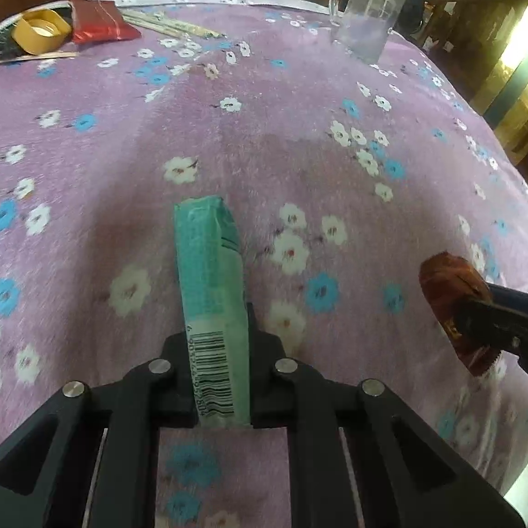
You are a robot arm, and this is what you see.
**When you look at this picture and think about how far things are from the camera, which would you say is nearer, the torn red foil snack wrapper at x=448, y=280 or the teal packet?**
The teal packet

**Grasp planning: width of the teal packet?**
1.8 cm

**Say how far the teal packet at x=205, y=232 is from the torn red foil snack wrapper at x=448, y=280.**
12.1 cm

